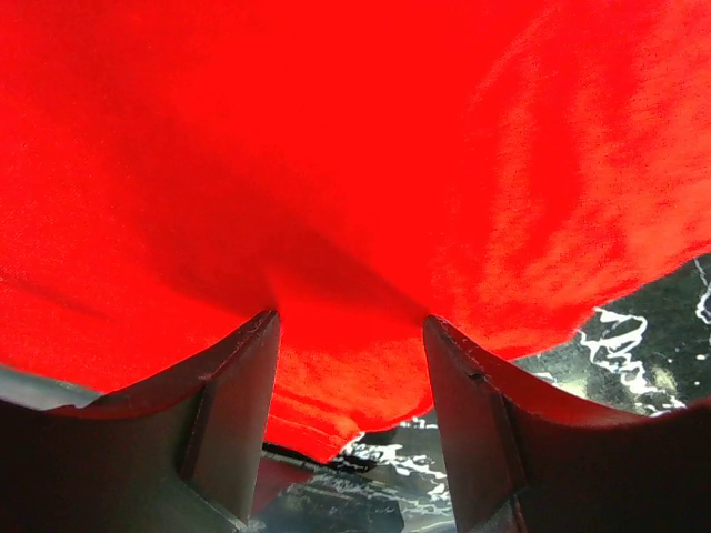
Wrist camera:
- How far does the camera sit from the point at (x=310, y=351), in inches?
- around 6.6 in
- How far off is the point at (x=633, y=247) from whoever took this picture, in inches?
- around 5.5 in
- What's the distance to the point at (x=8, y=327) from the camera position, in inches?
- around 5.7 in
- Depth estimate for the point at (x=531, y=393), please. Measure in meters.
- around 0.082 m
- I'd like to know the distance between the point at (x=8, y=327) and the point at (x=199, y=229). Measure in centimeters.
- around 8.3 cm
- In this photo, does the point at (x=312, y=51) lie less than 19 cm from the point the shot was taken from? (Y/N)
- Y
